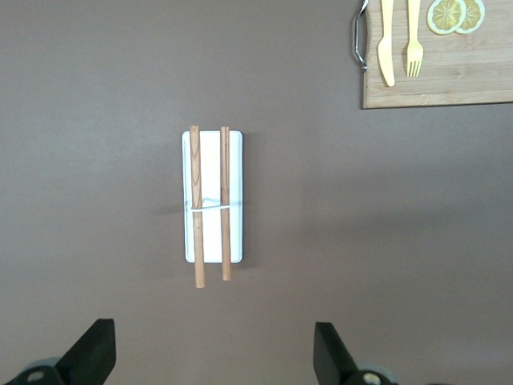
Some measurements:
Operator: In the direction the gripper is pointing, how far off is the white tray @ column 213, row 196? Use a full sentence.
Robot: Along where the gripper points, the separation between its tips and the white tray @ column 213, row 196 is 17.4 in.
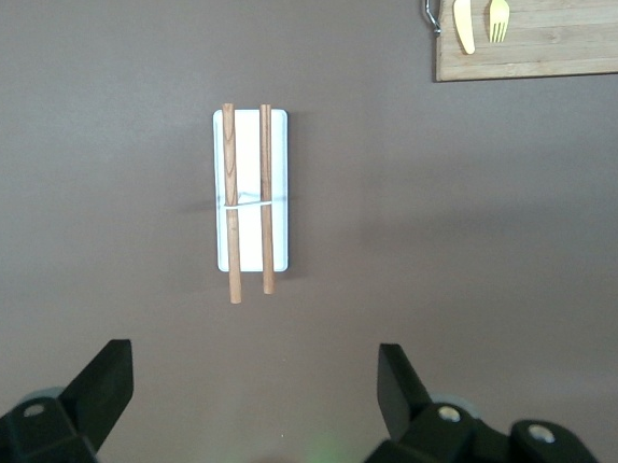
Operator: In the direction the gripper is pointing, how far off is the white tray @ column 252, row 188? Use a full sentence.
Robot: Along where the gripper points, the separation between its tips and the white tray @ column 252, row 188 is 17.4 in.
